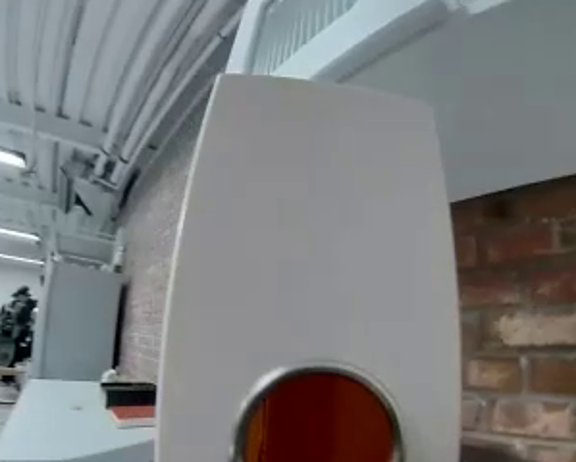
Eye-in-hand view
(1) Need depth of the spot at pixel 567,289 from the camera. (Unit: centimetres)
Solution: About 26.5 centimetres.
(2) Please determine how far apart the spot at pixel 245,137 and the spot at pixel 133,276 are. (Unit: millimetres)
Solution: Somewhere around 2272 millimetres.
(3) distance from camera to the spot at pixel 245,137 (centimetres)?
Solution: The camera is 8.3 centimetres from the spot at pixel 245,137.
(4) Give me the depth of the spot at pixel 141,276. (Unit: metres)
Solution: Looks like 1.830 metres.
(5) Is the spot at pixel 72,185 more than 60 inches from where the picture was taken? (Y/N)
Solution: Y
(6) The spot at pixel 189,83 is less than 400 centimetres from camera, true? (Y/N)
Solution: Y
